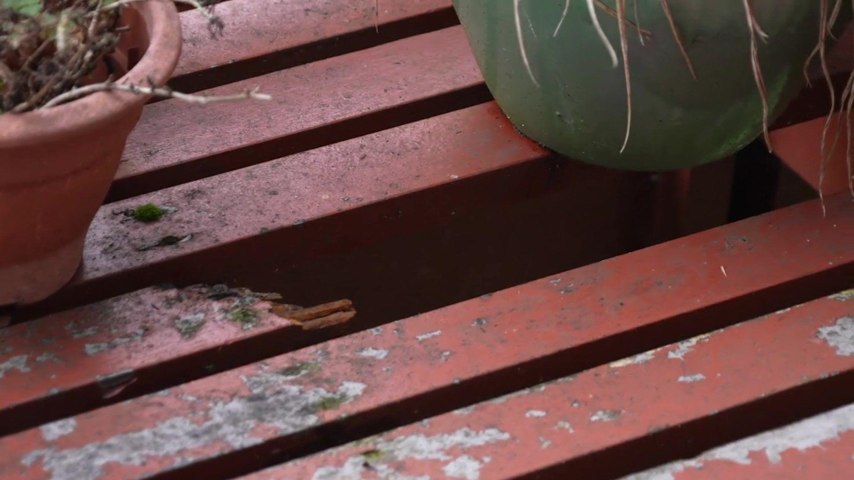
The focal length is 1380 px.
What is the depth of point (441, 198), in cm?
106.9
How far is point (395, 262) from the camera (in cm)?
131.3
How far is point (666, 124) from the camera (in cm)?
99.5
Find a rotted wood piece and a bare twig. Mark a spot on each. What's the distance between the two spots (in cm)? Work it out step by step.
Rotted wood piece: at (317, 314), depth ≈ 99.9 cm
Bare twig: at (153, 92), depth ≈ 87.5 cm
Difference in the image plane ≈ 17.5 cm
Depth difference = 99.9 - 87.5 = 12.4 cm
Total distance = √(difference in the image plane² + depth difference²) = √(17.5² + 12.4²) = 21.4 cm
